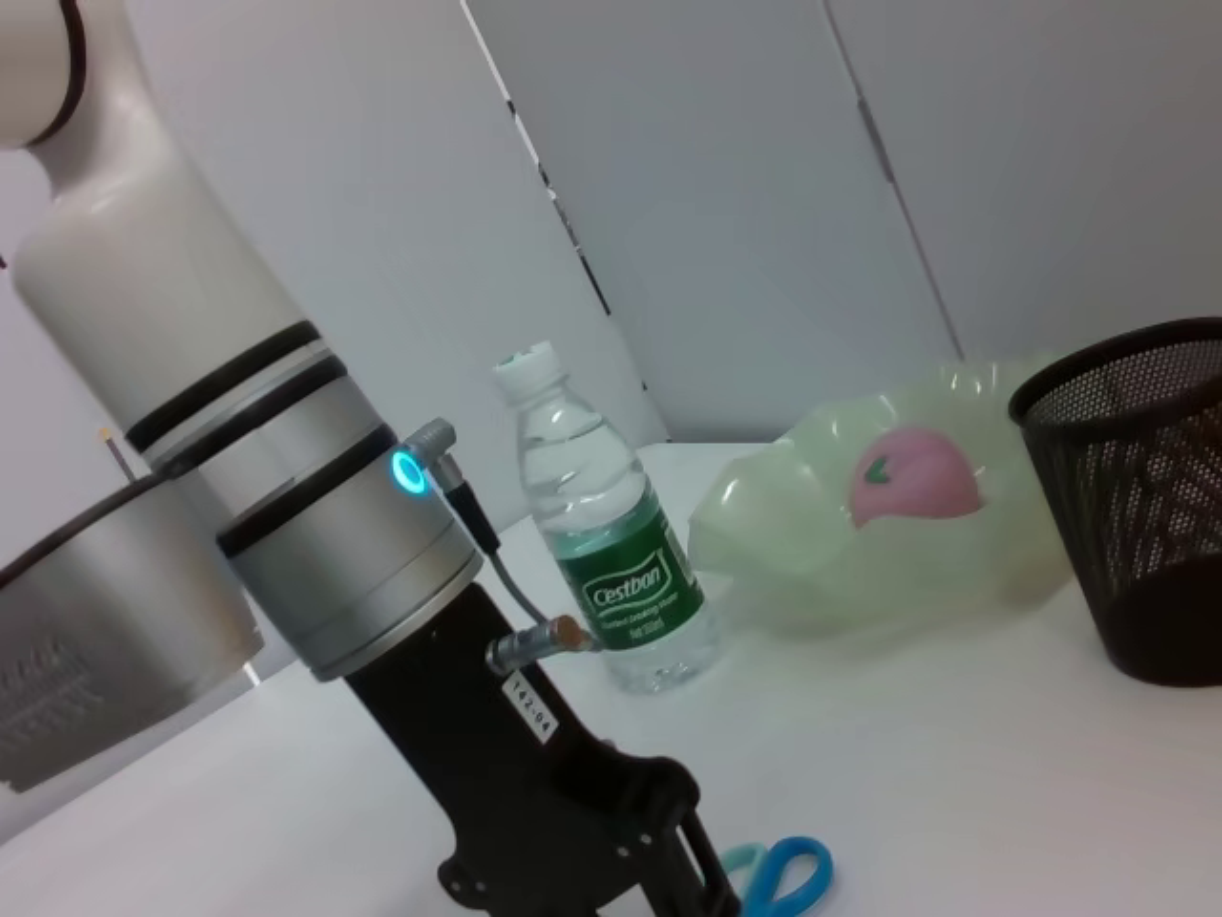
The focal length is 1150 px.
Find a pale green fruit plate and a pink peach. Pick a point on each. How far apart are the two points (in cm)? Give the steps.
Pale green fruit plate: at (802, 545), depth ≈ 63.1 cm
Pink peach: at (917, 474), depth ≈ 57.7 cm
Offset across the image ≈ 6.2 cm
Depth offset = 63.1 − 57.7 = 5.4 cm
Total distance = √(offset across the image² + depth offset²) = √(6.2² + 5.4²) = 8.2 cm
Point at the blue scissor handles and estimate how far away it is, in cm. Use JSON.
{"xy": [783, 875], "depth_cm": 39.7}
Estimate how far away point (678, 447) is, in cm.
98.2
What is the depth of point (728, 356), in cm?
88.3
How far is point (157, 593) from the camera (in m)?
0.293
